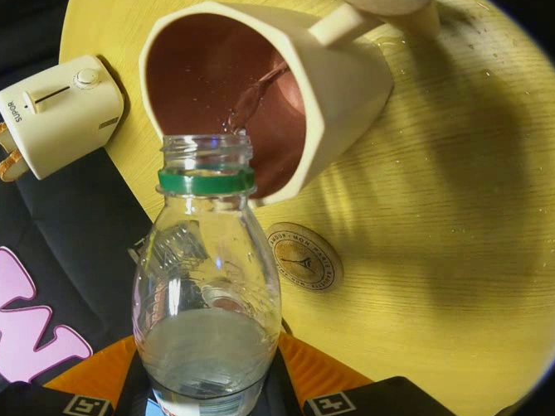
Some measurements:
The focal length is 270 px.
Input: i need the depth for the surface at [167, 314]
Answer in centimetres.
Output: roughly 8.0 centimetres
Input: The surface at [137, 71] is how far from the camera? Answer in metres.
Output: roughly 0.262 metres
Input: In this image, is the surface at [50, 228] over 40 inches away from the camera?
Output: nope
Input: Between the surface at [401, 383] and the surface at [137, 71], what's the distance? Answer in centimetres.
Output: roughly 39.1 centimetres
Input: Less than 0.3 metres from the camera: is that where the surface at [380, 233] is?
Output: yep
